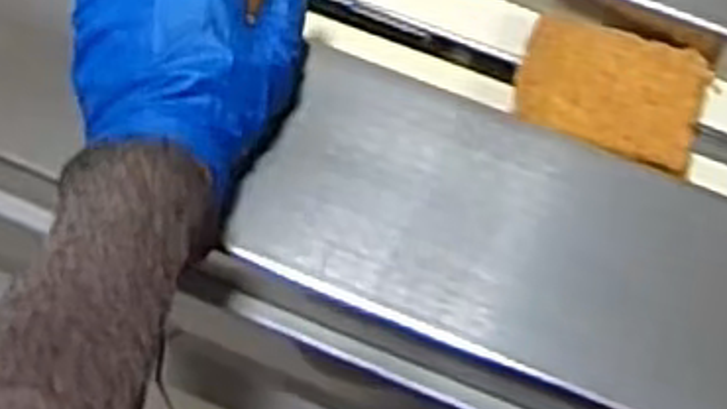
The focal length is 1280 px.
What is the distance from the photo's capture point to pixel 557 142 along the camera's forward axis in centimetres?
59.9

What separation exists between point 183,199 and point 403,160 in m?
0.119

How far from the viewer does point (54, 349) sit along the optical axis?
1.451 feet

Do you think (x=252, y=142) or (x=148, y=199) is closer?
(x=148, y=199)

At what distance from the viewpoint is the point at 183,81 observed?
55.8 centimetres

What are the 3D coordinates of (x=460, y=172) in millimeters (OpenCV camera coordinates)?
(45, -15, 591)

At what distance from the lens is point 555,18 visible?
2.130ft

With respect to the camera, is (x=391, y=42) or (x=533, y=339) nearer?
(x=533, y=339)

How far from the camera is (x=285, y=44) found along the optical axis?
58.7 centimetres

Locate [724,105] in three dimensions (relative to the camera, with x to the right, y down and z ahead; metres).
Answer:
(0.187, -0.052, 0.654)

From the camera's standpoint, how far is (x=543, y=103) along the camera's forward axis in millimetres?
627

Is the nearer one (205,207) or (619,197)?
(205,207)

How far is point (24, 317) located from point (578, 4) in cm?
34.8

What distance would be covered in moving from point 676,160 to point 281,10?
0.204 meters

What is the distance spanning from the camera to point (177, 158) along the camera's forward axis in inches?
21.05

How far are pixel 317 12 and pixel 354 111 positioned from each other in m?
0.091

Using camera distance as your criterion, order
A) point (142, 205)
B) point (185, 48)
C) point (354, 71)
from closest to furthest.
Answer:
point (142, 205), point (185, 48), point (354, 71)

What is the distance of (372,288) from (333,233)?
33 mm

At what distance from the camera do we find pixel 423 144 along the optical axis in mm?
603

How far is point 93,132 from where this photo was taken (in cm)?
56.8

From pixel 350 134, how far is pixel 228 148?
0.228 ft

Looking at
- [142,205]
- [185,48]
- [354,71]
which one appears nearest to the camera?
[142,205]

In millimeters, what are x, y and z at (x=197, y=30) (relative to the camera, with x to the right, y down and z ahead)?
(-73, -77, 563)
